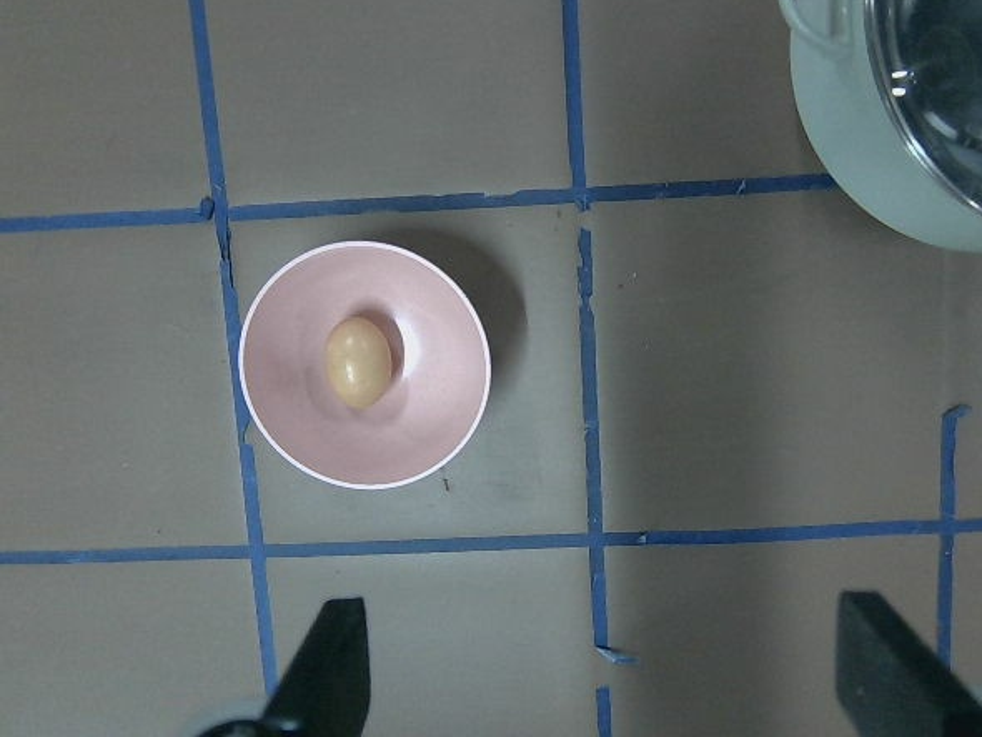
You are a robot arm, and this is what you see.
In this photo, the way the lid must go, left or right, to reach the egg is left.
The egg is the target; the vertical direction the lid needs to travel in the image is down.
